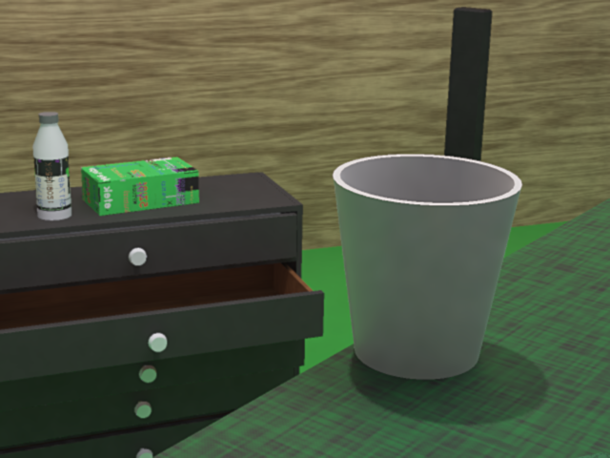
From this vantage point, how far off is the cup at column 422, row 258? Reply in plain English.
Close to 42.7 centimetres.

Which sits further from the lens, pixel column 433, row 57 or pixel column 479, row 202? Reply in plain English.
It would be pixel column 433, row 57.

Pixel column 307, row 33 vs pixel column 575, row 234: is the first one farther from the camera? True or false?
true

Is the camera more than 83 centimetres away from pixel column 340, row 182? True or false?
false

